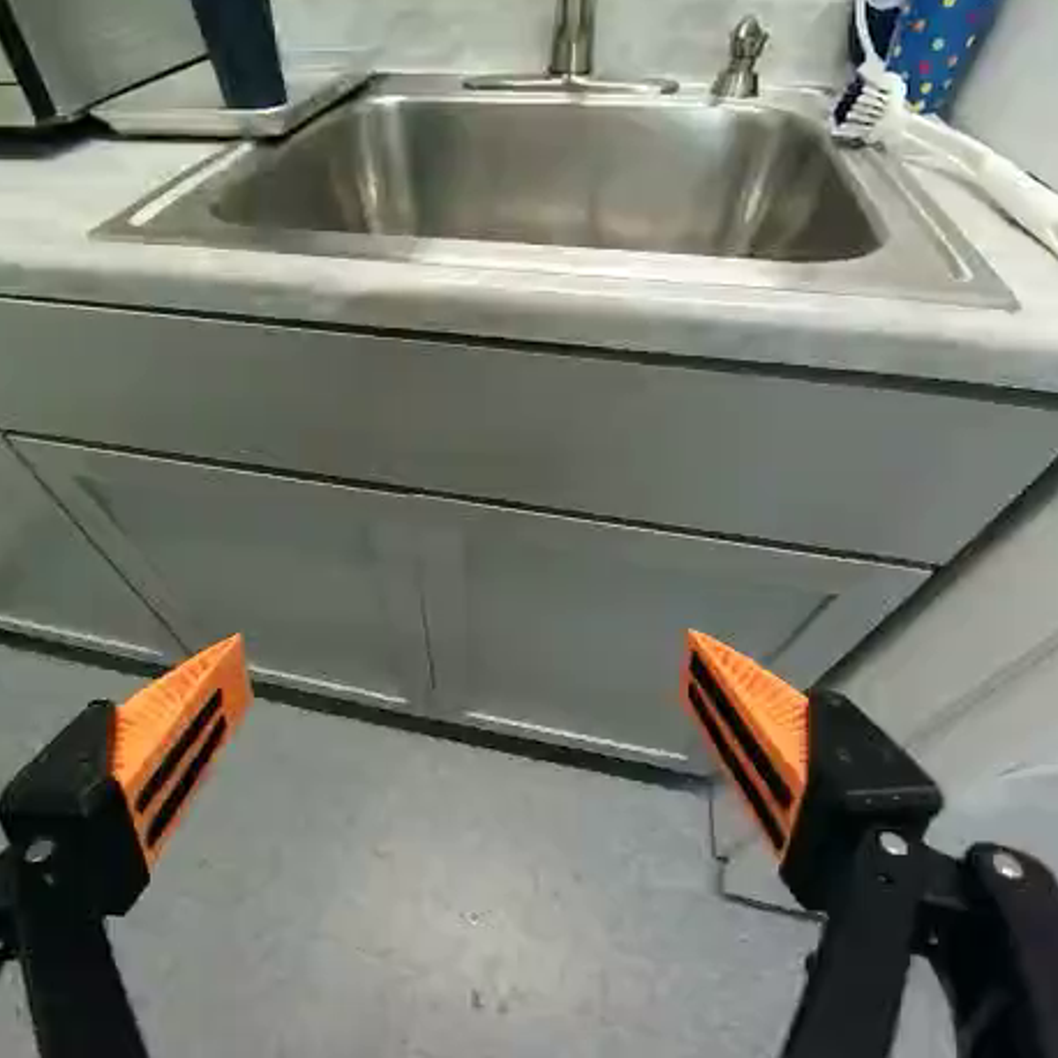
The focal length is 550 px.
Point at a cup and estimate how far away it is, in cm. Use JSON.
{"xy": [234, 31], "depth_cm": 56.0}
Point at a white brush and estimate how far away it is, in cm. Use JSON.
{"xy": [994, 176], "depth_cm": 40.4}
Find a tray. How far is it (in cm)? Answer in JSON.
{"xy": [319, 93], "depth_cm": 59.0}
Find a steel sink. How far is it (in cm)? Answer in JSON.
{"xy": [555, 181], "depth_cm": 70.1}
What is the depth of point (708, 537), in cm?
47.8
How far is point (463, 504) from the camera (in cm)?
50.6
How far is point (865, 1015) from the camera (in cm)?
7.8
